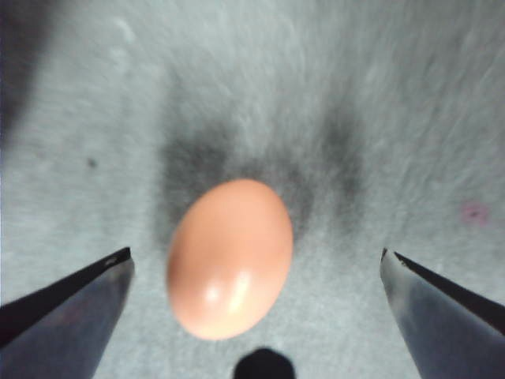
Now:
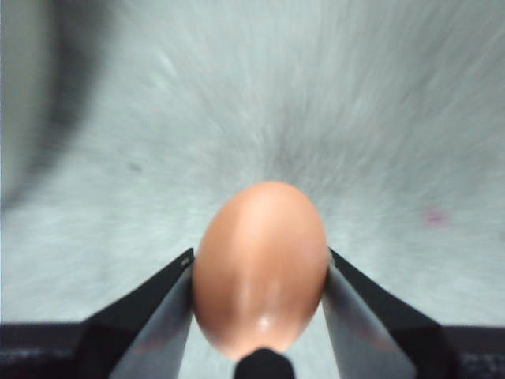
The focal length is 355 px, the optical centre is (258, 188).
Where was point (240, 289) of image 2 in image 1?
moved
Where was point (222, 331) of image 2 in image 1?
moved
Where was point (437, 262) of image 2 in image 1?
[478, 269]
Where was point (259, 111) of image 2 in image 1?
[246, 87]
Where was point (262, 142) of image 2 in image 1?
[251, 126]
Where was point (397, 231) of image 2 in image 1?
[425, 232]
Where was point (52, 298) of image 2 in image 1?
hidden
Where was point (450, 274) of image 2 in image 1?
[495, 283]
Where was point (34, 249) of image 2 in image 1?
out of view
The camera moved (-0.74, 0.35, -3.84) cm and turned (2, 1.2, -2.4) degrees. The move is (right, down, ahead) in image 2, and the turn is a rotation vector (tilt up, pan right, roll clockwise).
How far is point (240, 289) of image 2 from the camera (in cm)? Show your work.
In image 1: it moved, so can't triangulate
Estimated depth ≈ 9.4 cm
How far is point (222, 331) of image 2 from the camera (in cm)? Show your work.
In image 1: it moved, so can't triangulate
Estimated depth ≈ 9.7 cm
